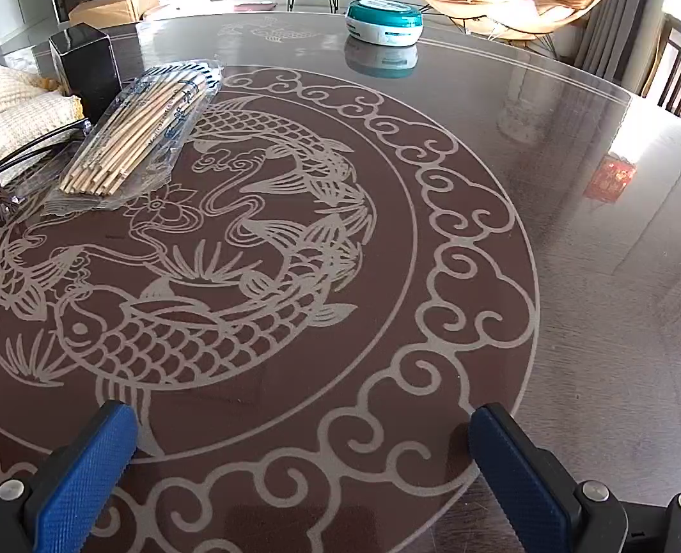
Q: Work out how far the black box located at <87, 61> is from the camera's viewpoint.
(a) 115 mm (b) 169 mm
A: (b) 169 mm
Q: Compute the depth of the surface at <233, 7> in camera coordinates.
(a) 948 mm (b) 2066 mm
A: (b) 2066 mm
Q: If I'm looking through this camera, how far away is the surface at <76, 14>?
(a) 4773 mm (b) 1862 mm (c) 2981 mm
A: (b) 1862 mm
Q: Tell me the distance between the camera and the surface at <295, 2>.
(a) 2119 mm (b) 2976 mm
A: (a) 2119 mm
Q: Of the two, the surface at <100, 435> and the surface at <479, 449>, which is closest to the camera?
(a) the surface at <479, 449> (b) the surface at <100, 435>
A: (b) the surface at <100, 435>
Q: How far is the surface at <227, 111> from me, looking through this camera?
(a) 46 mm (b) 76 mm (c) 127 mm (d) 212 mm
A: (d) 212 mm
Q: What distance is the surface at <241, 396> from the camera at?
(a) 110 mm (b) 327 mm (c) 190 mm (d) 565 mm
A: (a) 110 mm
